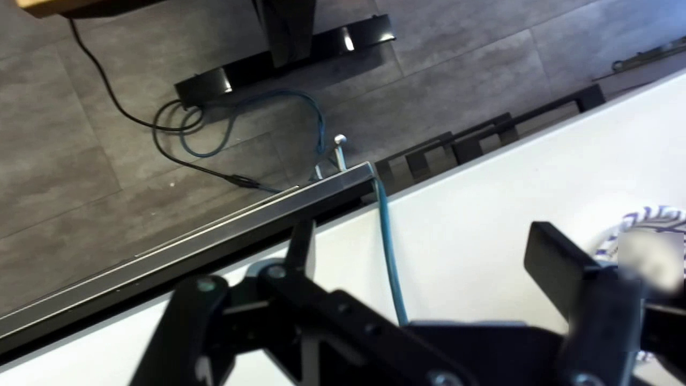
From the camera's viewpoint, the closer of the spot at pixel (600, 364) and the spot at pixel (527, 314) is the spot at pixel (600, 364).
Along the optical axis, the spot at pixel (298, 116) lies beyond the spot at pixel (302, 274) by 108.2 cm.
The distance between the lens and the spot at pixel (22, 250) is 113.2 cm.
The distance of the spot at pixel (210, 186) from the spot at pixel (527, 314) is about 99.3 cm.
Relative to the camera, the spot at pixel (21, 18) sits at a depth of 109.9 cm.
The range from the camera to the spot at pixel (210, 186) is 119.0 cm.
